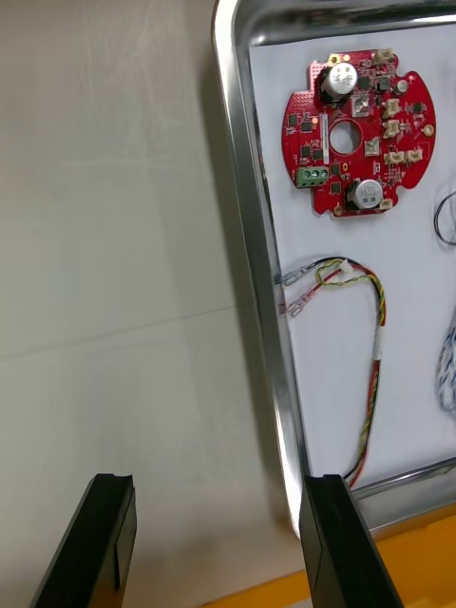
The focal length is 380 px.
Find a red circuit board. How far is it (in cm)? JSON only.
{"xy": [413, 125], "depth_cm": 23.2}
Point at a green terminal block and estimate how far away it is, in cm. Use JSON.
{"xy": [304, 176], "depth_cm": 22.6}
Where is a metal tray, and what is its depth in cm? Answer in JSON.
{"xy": [233, 28], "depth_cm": 19.8}
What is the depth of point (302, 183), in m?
0.227
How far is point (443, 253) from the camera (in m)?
0.257
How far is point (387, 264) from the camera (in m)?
0.251
